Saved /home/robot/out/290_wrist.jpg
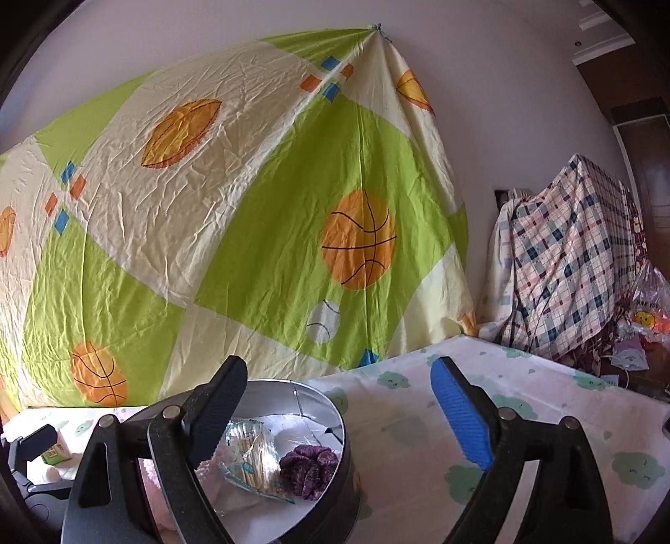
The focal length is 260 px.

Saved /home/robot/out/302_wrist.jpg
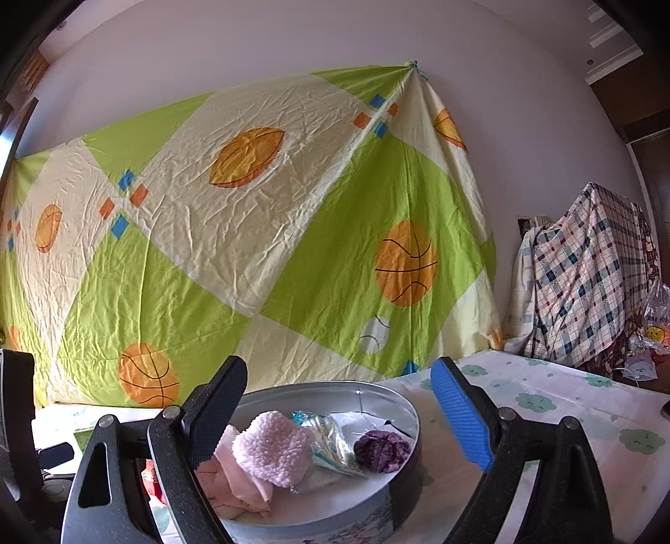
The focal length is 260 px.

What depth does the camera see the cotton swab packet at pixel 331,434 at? 23.8 centimeters.
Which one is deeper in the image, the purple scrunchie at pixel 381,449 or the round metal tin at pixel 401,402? The round metal tin.
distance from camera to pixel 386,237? 48.3 centimeters.
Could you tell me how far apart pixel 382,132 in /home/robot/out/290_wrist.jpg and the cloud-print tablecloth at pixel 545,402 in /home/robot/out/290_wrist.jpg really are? 50.1 centimeters.
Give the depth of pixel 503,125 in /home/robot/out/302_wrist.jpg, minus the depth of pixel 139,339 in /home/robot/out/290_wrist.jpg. 23.4 centimeters.
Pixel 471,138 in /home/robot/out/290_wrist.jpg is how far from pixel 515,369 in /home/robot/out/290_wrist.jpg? 52.9 centimeters.
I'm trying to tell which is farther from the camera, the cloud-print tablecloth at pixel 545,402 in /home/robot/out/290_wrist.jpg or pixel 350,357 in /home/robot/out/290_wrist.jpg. Pixel 350,357 in /home/robot/out/290_wrist.jpg.
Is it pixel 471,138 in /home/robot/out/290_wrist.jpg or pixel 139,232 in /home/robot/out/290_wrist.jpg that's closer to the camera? Pixel 139,232 in /home/robot/out/290_wrist.jpg.
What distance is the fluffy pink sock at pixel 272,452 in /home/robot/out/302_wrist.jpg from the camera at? 19.2 centimeters.
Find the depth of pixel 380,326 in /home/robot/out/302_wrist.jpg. 47.7 centimeters.
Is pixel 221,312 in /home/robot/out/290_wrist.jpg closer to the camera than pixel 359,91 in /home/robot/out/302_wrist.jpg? Yes.
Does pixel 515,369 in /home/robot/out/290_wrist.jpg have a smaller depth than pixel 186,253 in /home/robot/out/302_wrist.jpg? Yes.
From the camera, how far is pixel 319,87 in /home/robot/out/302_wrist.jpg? 44.4 centimeters.
